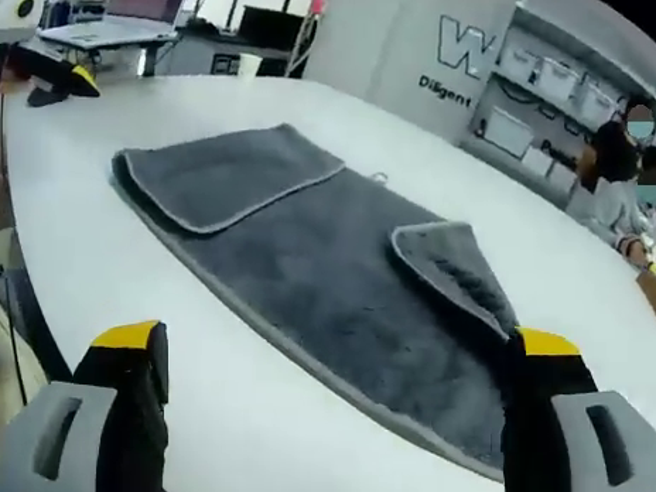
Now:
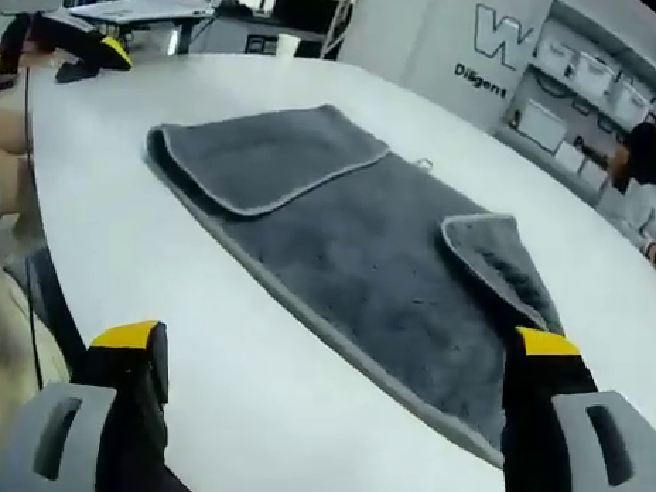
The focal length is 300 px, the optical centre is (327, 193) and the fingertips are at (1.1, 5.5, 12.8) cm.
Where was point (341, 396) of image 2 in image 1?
[292, 396]
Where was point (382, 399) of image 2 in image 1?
[332, 399]
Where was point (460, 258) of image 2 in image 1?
[410, 266]
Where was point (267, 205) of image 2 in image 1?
[222, 223]
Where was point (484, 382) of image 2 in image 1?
[437, 382]
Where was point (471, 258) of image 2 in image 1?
[422, 266]
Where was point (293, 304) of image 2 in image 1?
[246, 314]
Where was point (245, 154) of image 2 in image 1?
[204, 174]
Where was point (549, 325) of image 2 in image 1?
[503, 326]
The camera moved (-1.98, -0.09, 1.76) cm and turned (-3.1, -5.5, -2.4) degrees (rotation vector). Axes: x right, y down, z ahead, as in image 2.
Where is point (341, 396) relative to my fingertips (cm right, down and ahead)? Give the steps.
Match in image 1: (292, 396)
Lens distortion: too large to triangulate
Depth by eye: about 14.6 cm
Right of the camera: about 0.8 cm
Down from the camera: about 11.9 cm
From the fingertips = (right, down, depth) - fingertips = (0.8, 11.9, 14.6) - (1.1, 5.5, 12.8) = (-0.3, 6.4, 1.8) cm
Is that point where the fingertips would close? no
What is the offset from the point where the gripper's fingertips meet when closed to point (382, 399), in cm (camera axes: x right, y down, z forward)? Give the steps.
Match in image 1: (332, 399)
Lens distortion: too large to triangulate
Depth by eye: about 15.0 cm
Right of the camera: about 3.4 cm
Down from the camera: about 12.6 cm
From the fingertips = (right, down, depth) - fingertips = (3.4, 12.6, 15.0) - (1.1, 5.5, 12.8) = (2.3, 7.1, 2.2) cm
Is that point where the fingertips would close? no
